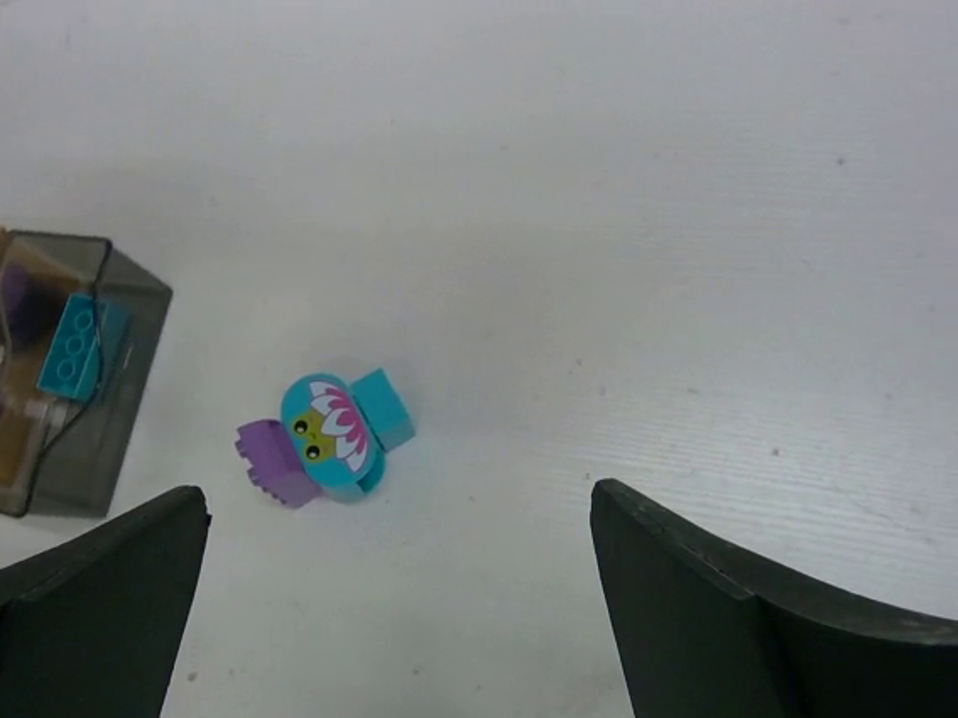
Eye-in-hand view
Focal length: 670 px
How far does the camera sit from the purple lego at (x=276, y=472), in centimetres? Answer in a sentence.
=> The depth of the purple lego at (x=276, y=472) is 31.8 centimeters.
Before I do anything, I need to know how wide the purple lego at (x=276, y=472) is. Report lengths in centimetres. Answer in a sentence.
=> To fit around the purple lego at (x=276, y=472), the fingers should spread 2.5 centimeters.
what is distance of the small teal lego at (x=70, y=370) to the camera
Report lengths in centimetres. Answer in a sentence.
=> The small teal lego at (x=70, y=370) appears at a camera distance of 41.8 centimeters.
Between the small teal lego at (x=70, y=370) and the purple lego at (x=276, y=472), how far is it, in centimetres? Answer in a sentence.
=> The purple lego at (x=276, y=472) and the small teal lego at (x=70, y=370) sit about 19.0 centimeters from each other.
